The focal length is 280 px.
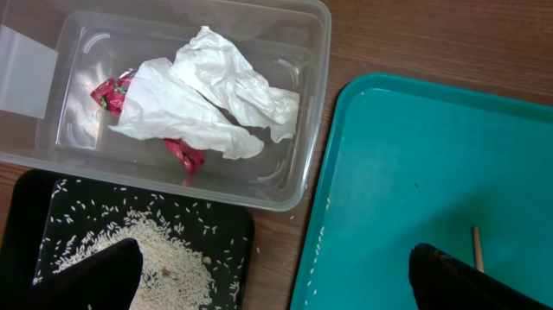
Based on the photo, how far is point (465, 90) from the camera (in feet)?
1.051

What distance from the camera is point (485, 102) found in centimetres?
32.1

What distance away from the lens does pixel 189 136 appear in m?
0.302

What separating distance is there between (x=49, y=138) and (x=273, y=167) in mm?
275

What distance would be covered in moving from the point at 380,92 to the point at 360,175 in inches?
4.01

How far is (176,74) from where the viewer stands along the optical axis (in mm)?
310

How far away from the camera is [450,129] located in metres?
0.327

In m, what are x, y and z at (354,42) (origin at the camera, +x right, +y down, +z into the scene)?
(0.095, -0.138, 0.343)

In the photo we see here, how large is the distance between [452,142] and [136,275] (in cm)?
34.7

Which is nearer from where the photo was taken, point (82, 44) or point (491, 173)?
point (491, 173)

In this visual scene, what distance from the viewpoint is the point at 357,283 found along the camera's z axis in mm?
320

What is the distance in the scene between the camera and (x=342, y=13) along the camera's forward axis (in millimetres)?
346

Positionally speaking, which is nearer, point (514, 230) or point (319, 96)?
point (319, 96)

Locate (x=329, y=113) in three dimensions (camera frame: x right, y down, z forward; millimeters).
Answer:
(63, -50, 337)

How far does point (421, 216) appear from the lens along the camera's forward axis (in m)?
0.321

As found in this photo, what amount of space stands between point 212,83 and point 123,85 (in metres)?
0.096

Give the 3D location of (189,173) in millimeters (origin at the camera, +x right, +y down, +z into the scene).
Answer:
(-105, 22, 339)

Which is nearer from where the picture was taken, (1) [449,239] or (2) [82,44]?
(1) [449,239]

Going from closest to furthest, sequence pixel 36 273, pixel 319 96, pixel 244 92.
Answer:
pixel 319 96, pixel 244 92, pixel 36 273

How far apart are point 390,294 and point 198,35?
361mm

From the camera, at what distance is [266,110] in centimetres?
31.1

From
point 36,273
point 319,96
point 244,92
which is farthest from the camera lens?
point 36,273

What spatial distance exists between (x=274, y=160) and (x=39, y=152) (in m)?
0.276
